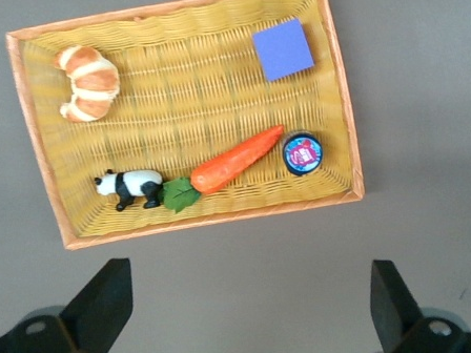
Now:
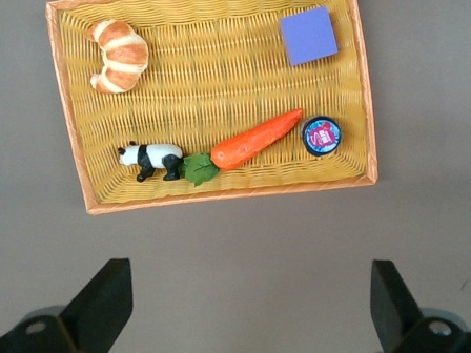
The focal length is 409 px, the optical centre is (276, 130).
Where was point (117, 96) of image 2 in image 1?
[90, 123]
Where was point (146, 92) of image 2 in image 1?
[120, 118]
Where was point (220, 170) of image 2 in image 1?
[201, 194]
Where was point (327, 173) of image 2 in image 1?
[312, 191]
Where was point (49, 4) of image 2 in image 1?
[10, 35]
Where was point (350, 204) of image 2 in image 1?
[340, 219]
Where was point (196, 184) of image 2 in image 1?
[177, 211]
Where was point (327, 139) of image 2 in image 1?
[308, 157]
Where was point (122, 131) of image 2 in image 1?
[98, 160]
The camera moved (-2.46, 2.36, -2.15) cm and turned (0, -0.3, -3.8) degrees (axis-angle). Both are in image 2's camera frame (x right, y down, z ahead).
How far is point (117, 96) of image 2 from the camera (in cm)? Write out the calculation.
In image 1: (90, 123)
Lens distortion: small
With the camera's turn undone = (90, 123) rotated by (0, 0.3, 3.8) degrees = (93, 111)
Parallax in x = 93 - 117 = -24 px
Pixels from centre = 93 - 276 = -183 px
Depth = (focal length * move right - pixels from centre * move ahead) / parallax = (409 * (-2.46) - (-183) * (-2.15)) / (-24) = (-1006.14 - 393.45) / (-24) = -1399.59 / (-24) = 58.3 cm
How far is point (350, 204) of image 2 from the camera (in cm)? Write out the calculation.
In image 1: (340, 219)
Lens distortion: small
With the camera's turn undone = (340, 219) rotated by (0, 0.3, 3.8) degrees = (336, 223)
Parallax in y = 223 - 204 = 19 px
Pixels from centre = 223 - 130 = 93 px
Depth = (focal length * move down - pixels from centre * move ahead) / parallax = (409 * 2.36 - 93 * (-2.15)) / 19 = (965.24 - (-199.95)) / 19 = 1165.19 / 19 = 61.3 cm
